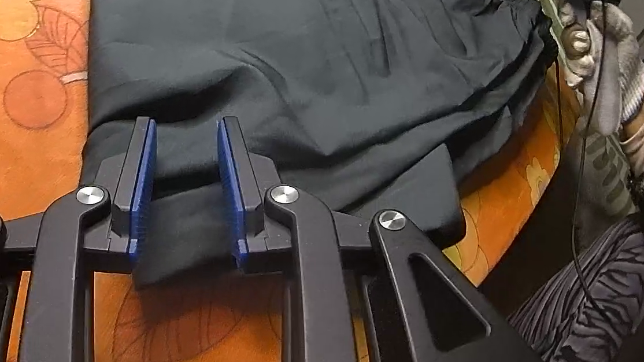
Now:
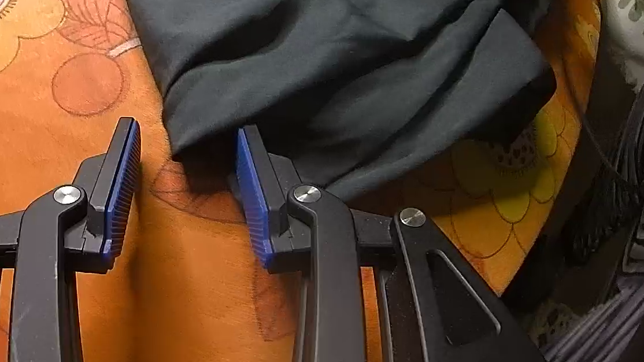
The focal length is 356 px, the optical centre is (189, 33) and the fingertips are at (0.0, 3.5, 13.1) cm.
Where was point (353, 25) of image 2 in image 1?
[275, 127]
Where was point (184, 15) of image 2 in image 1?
[125, 68]
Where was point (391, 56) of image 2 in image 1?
[306, 163]
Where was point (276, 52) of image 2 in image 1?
[193, 130]
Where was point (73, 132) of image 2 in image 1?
[10, 139]
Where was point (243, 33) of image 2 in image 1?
[169, 103]
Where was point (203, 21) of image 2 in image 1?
[139, 79]
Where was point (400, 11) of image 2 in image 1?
[332, 123]
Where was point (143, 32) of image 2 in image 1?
[91, 70]
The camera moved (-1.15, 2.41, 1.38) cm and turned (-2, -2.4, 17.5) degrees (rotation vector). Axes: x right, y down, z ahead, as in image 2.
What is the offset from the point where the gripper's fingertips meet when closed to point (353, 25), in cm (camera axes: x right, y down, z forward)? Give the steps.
In image 1: (275, 127)
Lens distortion: small
Corrected for the turn = (275, 127) rotated by (2, 2.4, -17.5) degrees = (313, 83)
Disparity in y = 83 - 25 = 58 px
Pixels from centre = 83 - 33 = 50 px
Depth = (focal length * move down - pixels from centre * move ahead) / disparity = (356 * 2.41 - 50 * 1.38) / 58 = (857.96 - 69) / 58 = 788.96 / 58 = 13.6 cm
Right of the camera ≈ 6.8 cm
Down from the camera ≈ -0.3 cm
Offset = (right, down, depth) - fingertips = (6.8, -0.3, 13.6) - (0.0, 3.5, 13.1) = (6.8, -3.8, 0.5) cm
Between the fingers? no
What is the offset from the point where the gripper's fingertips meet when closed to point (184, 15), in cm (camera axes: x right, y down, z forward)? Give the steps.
In image 1: (125, 68)
Lens distortion: small
Corrected for the turn = (125, 68) rotated by (2, 2.4, -17.5) degrees = (152, 71)
Disparity in y = 71 - 15 = 56 px
Pixels from centre = 71 - 33 = 38 px
Depth = (focal length * move down - pixels from centre * move ahead) / disparity = (356 * 2.41 - 38 * 1.38) / 56 = (857.96 - 52.44) / 56 = 805.52 / 56 = 14.4 cm
Right of the camera = (x - centre x) * depth / focal length = (184 - 189) * 14.4 / 356 = -0.2 cm
Down from the camera = (y - centre y) * depth / focal length = (15 - 33) * 14.4 / 356 = -0.7 cm
Offset = (right, down, depth) - fingertips = (-0.2, -0.7, 14.4) - (0.0, 3.5, 13.1) = (-0.2, -4.2, 1.3) cm
Between the fingers? no
